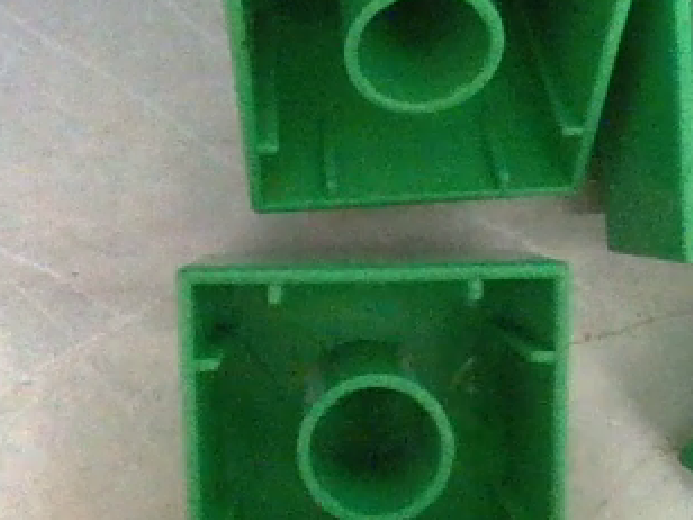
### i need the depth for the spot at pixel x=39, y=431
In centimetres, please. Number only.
9.3

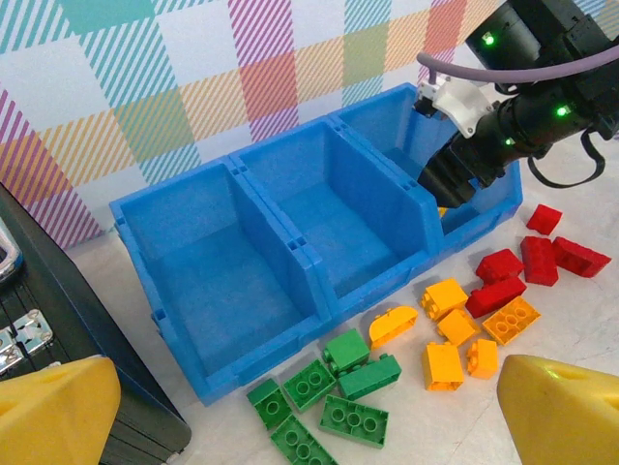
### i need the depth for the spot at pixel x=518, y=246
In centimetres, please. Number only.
51.7

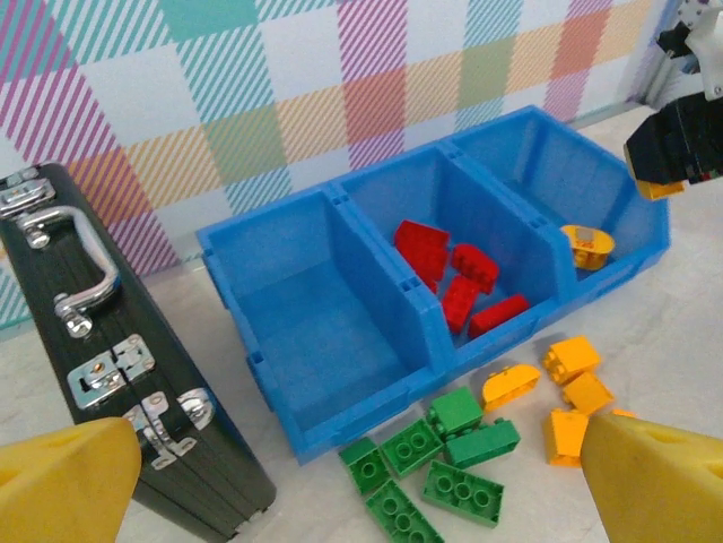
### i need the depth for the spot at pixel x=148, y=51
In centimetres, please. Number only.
42.3

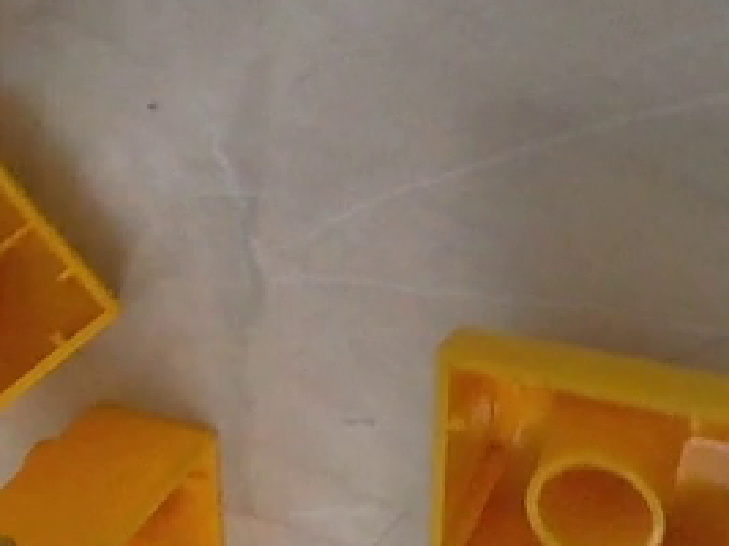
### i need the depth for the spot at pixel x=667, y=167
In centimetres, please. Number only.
10.7

